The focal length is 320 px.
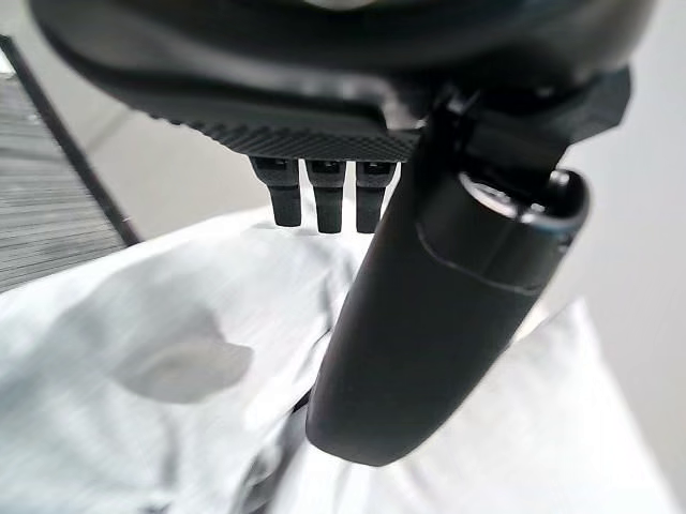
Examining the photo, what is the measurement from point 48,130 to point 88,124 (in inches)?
4.82

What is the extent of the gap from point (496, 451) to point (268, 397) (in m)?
0.29

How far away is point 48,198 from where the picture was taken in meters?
0.75

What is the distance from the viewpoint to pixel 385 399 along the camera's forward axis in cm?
6.6

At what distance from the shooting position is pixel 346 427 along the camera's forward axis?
0.07 metres

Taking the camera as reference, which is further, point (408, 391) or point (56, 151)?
point (56, 151)

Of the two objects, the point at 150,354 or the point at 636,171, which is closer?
the point at 150,354

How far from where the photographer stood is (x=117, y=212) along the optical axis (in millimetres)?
753

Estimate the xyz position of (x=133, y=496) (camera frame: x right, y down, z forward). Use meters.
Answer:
(-0.101, 0.103, 0.145)

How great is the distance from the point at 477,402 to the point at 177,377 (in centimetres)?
33.9

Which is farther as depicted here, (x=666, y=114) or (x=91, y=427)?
(x=666, y=114)

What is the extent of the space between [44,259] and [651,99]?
1.14 meters

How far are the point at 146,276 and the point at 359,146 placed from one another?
14.9 cm

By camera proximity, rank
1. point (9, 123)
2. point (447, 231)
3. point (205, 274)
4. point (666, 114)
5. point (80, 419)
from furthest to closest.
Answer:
point (9, 123) → point (666, 114) → point (205, 274) → point (80, 419) → point (447, 231)

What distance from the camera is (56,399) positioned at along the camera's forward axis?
125 millimetres

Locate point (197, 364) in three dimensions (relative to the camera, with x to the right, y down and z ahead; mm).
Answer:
(-83, 50, 168)

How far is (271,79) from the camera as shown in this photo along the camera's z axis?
0.04m

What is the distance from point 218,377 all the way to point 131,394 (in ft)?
0.12

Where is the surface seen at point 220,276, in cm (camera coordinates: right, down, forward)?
(-8.0, 0.5, 18.8)

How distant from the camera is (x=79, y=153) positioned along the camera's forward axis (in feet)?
2.46

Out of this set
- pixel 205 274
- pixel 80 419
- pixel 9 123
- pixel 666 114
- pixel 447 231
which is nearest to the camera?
pixel 447 231

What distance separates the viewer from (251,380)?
0.18m

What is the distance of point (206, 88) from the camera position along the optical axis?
1.86 inches
